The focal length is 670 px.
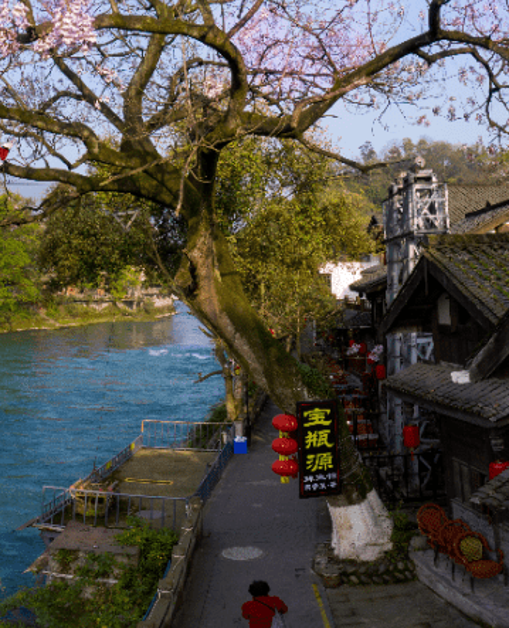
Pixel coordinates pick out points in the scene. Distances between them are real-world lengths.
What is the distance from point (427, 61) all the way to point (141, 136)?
4954 millimetres

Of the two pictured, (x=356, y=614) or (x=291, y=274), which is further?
(x=291, y=274)

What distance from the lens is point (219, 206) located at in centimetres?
2516

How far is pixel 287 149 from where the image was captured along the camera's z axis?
1987 cm

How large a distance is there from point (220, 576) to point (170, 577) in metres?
2.33

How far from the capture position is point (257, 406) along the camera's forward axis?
32.8 metres

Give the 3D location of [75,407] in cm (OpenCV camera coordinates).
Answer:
(-1059, 541, 4140)

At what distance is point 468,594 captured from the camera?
1154cm

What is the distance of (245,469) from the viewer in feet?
75.9

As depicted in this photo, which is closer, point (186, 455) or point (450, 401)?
point (450, 401)

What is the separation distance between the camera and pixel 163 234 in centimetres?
2619

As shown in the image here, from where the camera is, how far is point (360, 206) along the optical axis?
32.5m

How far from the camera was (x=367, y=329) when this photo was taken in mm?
35030

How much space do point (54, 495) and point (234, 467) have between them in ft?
25.7

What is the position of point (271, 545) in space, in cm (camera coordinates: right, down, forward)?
(40, 513, 1605)

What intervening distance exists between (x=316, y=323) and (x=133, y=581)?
23033mm

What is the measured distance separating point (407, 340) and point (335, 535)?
214 inches

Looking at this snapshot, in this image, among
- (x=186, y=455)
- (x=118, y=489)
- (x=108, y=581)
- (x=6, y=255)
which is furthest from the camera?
(x=6, y=255)

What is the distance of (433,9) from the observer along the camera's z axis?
9500 mm

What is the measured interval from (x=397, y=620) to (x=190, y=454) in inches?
576

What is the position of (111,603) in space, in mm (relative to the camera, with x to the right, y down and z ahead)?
(-2757, 5510, 13972)

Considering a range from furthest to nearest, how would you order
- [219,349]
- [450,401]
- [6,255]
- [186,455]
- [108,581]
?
[6,255]
[219,349]
[186,455]
[108,581]
[450,401]

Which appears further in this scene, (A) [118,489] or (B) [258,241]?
(B) [258,241]
